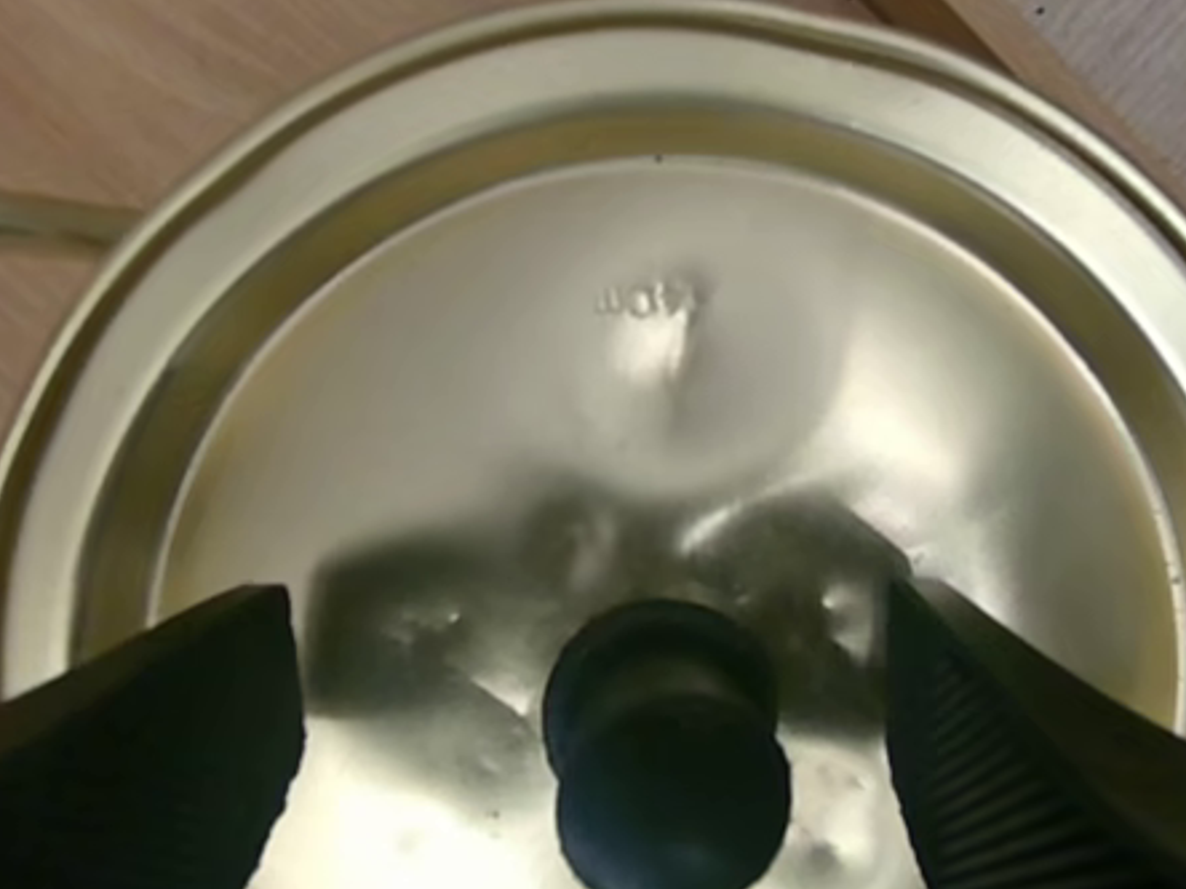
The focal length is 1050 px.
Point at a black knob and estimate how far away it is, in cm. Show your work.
Location: (669, 754)
Edges: (553, 776), (778, 741)
Apparent span = √((778 − 553)² + (776 − 741)²) = 228 px
True span ≈ 2.2 cm
Depth = focal length × true span / apparent span = 1050 × 2.2 / 228 = 10.1 cm
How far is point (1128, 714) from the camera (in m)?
0.08
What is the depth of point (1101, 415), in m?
0.13
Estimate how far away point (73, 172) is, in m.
0.19
